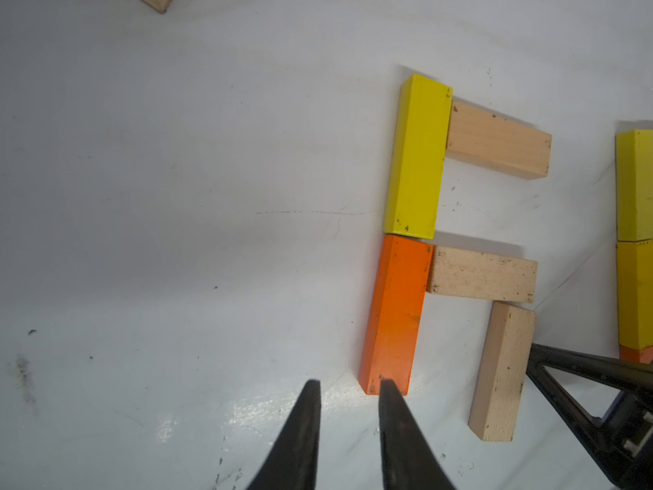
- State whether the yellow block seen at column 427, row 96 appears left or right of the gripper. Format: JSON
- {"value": "right"}
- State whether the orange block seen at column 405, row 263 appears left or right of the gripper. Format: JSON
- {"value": "right"}
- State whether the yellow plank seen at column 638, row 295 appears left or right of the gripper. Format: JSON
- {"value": "right"}
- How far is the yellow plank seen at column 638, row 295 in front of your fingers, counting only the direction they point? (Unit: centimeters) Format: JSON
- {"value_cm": 13.0}
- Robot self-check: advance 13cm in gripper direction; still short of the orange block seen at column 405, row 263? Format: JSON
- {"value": false}
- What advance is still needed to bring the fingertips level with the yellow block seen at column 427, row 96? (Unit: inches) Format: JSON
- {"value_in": 4.7}
